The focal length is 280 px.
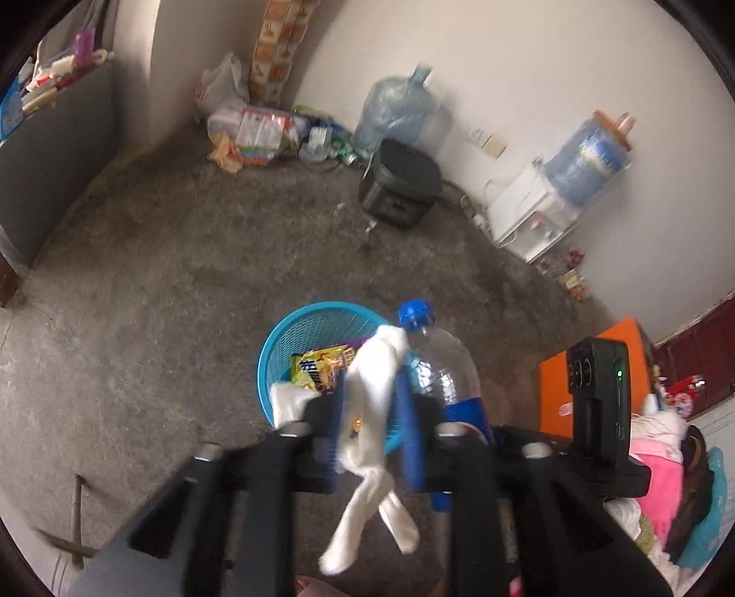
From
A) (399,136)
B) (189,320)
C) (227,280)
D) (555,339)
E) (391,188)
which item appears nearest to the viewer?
(189,320)

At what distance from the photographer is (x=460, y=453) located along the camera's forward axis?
67 millimetres

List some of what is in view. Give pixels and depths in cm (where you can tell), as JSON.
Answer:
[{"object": "white glove", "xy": [368, 413]}, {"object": "blue basket", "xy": [294, 331], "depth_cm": 46.3}]

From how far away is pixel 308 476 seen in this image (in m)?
0.06

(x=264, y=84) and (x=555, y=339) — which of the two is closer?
(x=264, y=84)

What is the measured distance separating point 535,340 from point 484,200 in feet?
2.45

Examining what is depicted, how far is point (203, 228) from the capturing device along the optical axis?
662 mm

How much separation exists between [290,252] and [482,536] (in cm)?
76.2

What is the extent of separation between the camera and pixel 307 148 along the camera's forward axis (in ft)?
2.98

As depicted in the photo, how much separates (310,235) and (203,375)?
0.48m

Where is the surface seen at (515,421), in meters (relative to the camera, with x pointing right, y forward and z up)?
(0.483, 0.784, -0.368)

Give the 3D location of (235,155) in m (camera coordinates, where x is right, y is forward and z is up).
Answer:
(-0.446, 0.779, 0.520)

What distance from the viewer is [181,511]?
45 millimetres

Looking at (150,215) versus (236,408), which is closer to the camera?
(236,408)

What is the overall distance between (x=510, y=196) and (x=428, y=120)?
0.53m

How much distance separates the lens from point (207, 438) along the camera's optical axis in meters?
0.47

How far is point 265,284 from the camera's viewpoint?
0.67 m

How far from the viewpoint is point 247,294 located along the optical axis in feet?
2.10
